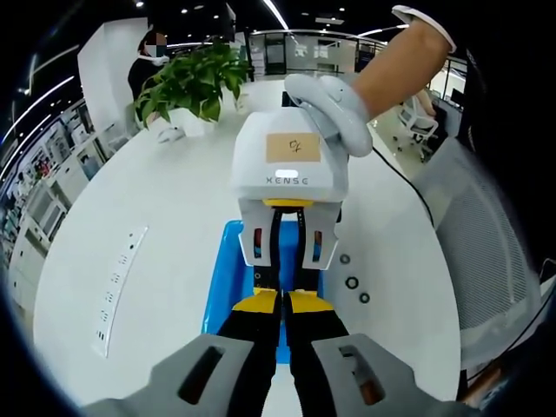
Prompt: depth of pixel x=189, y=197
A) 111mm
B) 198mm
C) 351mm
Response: C

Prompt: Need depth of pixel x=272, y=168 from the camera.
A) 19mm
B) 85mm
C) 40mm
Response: B

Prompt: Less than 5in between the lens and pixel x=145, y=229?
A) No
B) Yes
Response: A

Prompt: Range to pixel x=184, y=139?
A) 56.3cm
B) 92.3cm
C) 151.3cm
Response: A

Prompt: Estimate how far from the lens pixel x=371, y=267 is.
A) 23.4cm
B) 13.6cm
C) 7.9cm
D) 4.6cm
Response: A

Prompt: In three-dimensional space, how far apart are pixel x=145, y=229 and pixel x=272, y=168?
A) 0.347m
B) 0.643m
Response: A

